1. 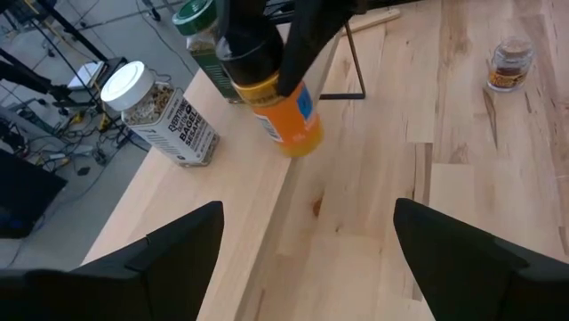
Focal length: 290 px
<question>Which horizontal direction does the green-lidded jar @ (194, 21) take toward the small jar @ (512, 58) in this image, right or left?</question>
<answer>right</answer>
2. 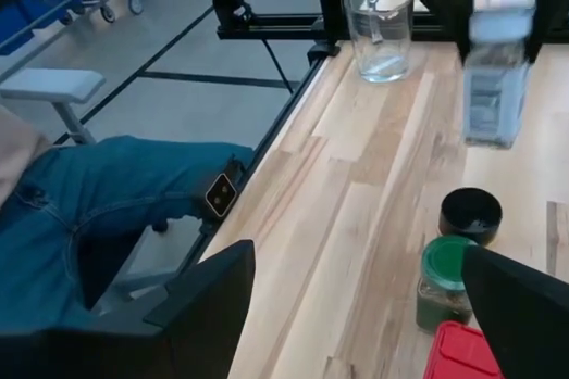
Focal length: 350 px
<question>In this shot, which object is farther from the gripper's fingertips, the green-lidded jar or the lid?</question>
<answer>lid</answer>
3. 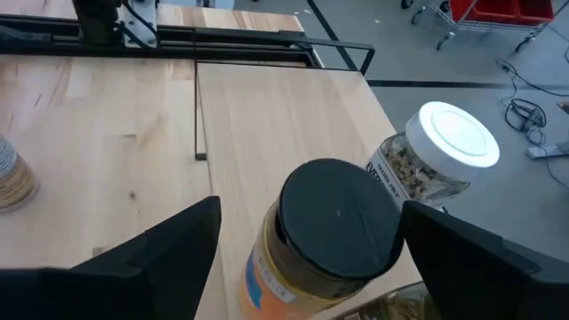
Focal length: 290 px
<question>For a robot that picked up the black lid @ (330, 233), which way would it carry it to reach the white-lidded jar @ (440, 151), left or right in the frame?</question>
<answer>right</answer>
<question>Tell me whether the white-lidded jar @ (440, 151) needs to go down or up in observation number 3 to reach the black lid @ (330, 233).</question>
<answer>down</answer>
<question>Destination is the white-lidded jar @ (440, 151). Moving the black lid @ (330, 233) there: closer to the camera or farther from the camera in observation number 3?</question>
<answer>farther</answer>
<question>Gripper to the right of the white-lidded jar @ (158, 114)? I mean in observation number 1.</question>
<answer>yes</answer>
